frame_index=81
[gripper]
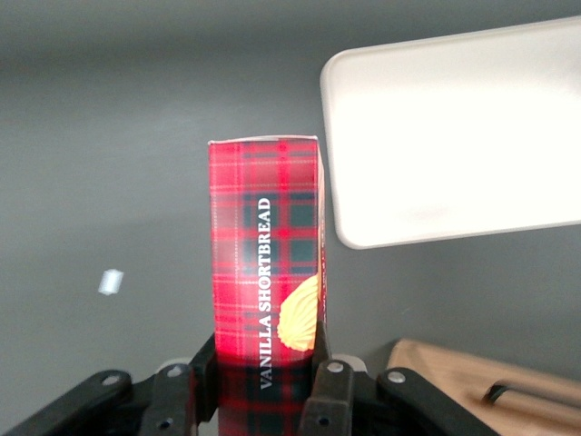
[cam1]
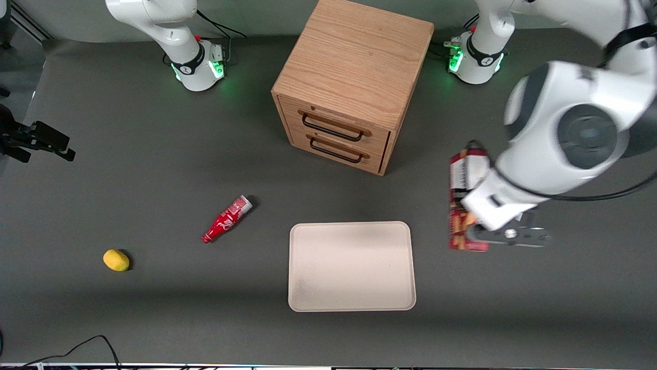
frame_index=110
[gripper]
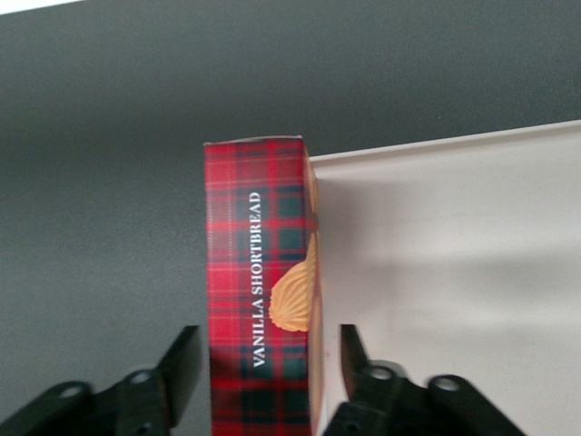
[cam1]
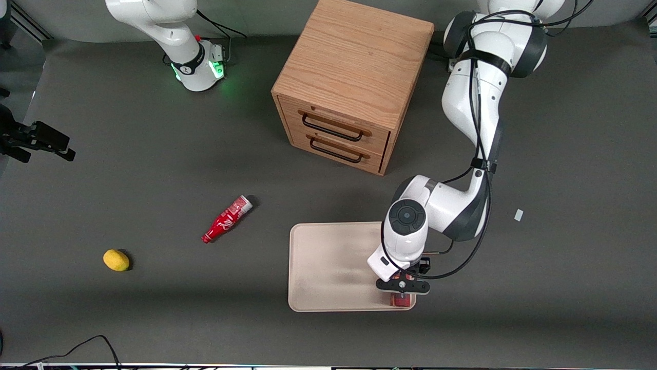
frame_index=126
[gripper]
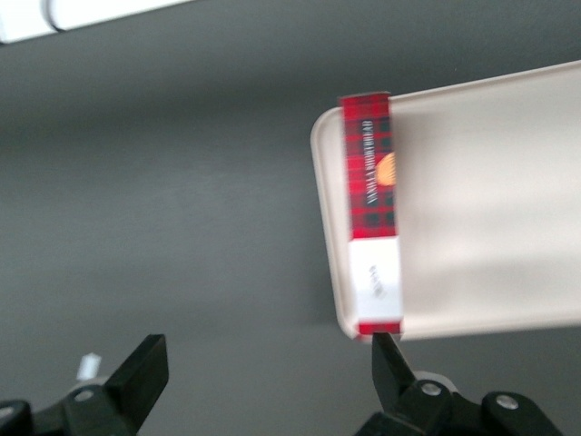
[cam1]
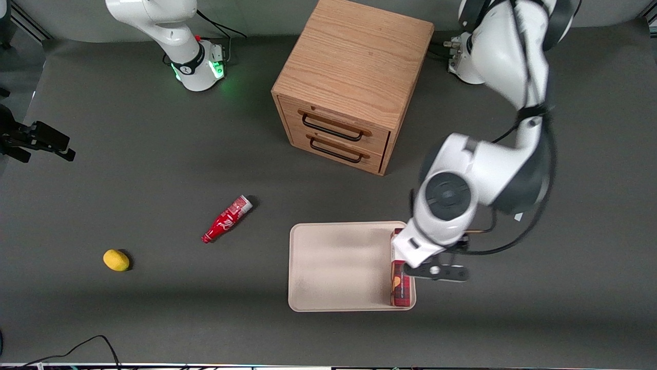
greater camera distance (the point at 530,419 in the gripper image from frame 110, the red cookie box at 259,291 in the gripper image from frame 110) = The point at 530,419 in the gripper image from frame 110
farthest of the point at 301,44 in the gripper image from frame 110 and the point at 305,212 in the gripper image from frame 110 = The point at 301,44 in the gripper image from frame 110
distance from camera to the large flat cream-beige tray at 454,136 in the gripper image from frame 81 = 47.8 cm
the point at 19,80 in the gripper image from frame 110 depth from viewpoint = 27.4 cm
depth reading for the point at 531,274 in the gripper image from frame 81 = 51.5 cm
